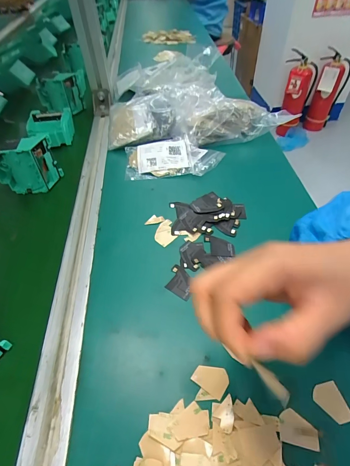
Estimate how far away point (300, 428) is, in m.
0.219
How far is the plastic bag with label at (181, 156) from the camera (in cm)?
45.2
